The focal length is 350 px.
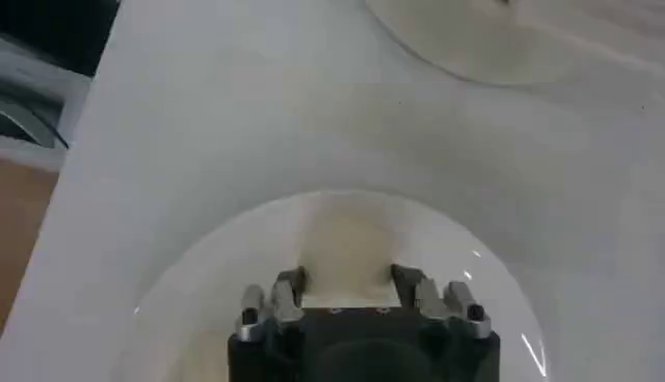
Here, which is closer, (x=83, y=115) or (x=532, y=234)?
(x=83, y=115)

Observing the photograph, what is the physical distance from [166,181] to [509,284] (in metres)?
0.255

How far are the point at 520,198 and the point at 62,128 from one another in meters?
0.874

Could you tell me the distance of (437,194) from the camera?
272mm

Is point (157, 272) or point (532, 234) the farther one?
point (532, 234)

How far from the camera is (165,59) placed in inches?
9.62

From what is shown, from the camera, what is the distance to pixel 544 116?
0.953 ft

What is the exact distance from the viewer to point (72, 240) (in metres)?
0.230

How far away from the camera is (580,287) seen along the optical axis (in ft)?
0.943

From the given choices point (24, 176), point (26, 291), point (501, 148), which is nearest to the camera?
point (26, 291)

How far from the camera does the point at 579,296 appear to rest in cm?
28.7

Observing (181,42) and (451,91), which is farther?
(451,91)

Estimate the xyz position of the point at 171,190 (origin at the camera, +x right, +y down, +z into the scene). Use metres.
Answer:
(-0.116, -0.005, 0.241)

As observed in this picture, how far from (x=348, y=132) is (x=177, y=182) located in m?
0.130

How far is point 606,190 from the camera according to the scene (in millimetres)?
295

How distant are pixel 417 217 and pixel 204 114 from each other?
0.169 metres

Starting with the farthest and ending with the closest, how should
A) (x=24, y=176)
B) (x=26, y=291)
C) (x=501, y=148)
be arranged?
(x=24, y=176), (x=501, y=148), (x=26, y=291)

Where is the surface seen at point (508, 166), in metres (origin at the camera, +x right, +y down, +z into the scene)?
(0.142, -0.026, 0.283)

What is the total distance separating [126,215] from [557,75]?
357 millimetres

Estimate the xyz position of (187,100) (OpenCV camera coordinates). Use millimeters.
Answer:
(-107, -70, 246)

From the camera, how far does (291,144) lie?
25.6 centimetres

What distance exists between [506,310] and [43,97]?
93.0cm

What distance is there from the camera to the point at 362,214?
0.784 feet
